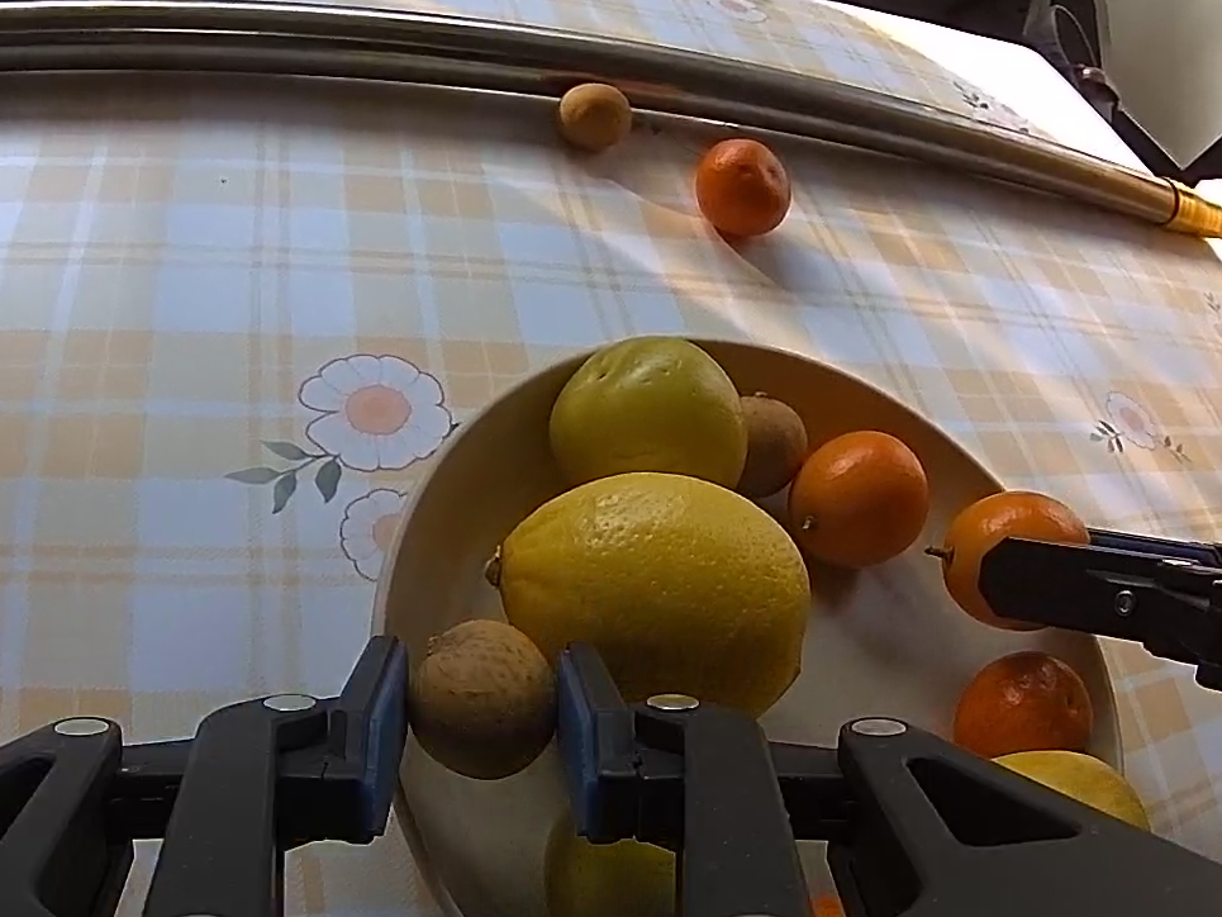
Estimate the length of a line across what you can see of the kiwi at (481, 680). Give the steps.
True span ≈ 2.3 cm
Opposite edges: (481, 619), (481, 778)
Span in the image = 778 - 619 = 159 px
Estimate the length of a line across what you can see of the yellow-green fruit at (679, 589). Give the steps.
True span ≈ 6.4 cm
Opposite edges: (490, 566), (808, 606)
Span in the image = √((808 - 490)² + (606 - 566)²) = 321 px
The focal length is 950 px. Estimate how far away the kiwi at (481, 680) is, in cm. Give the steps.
Distance = focal length · true span / span in the image = 950 · 2.3 / 159 = 13.7 cm
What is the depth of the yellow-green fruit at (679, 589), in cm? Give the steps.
Distance = focal length · true span / span in the image = 950 · 6.4 / 321 = 18.9 cm
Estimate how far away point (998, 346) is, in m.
0.333
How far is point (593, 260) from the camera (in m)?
0.306
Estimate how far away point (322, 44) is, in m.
0.320
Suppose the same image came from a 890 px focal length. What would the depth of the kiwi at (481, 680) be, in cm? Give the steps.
Distance = focal length · true span / span in the image = 890 · 2.3 / 159 = 12.9 cm
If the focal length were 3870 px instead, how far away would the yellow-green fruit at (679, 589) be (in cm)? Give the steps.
Distance = focal length · true span / span in the image = 3870 · 6.4 / 321 = 77.2 cm
